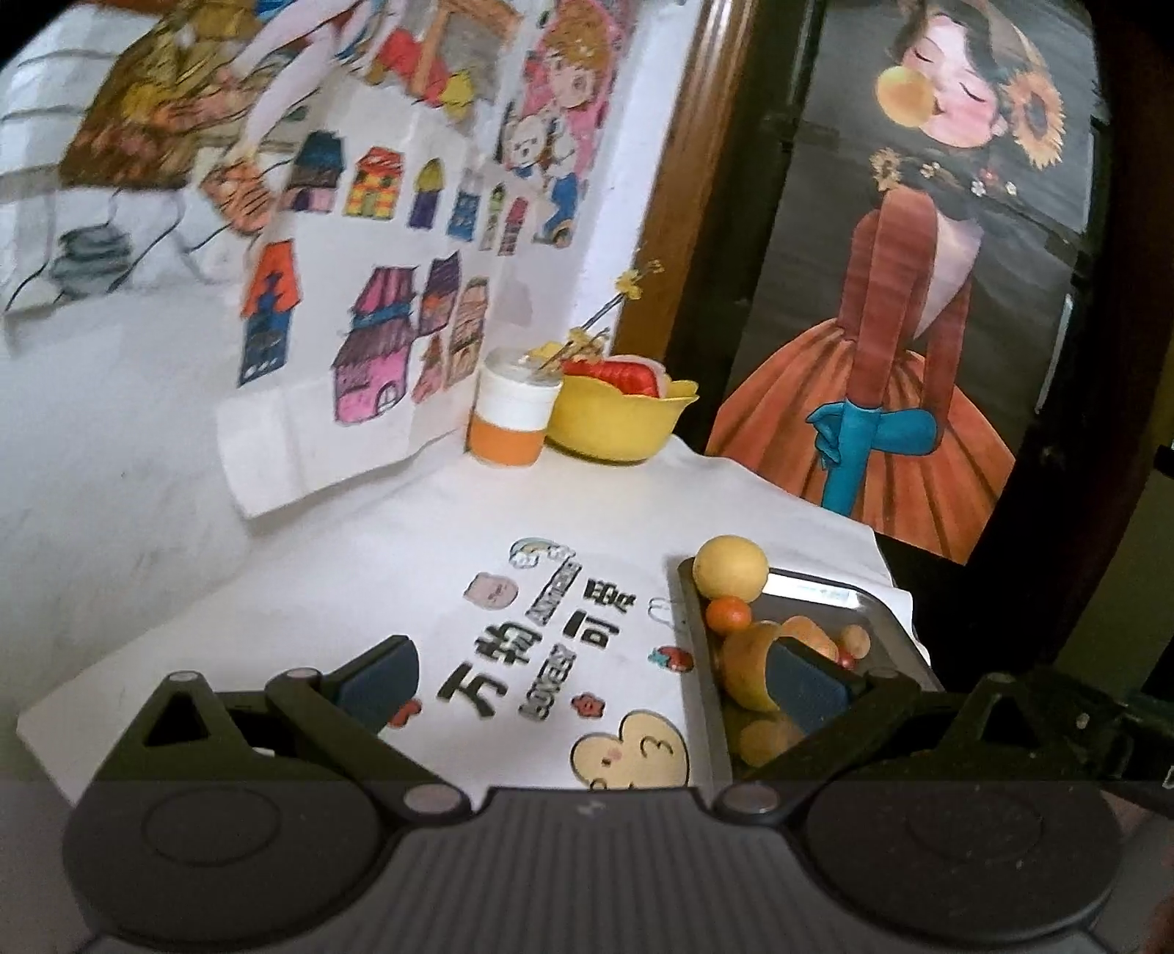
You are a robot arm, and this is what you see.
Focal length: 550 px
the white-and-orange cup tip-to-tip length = 11.7 cm
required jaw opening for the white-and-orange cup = 7.8 cm
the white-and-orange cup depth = 52.5 cm
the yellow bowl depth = 59.6 cm
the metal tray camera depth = 45.7 cm
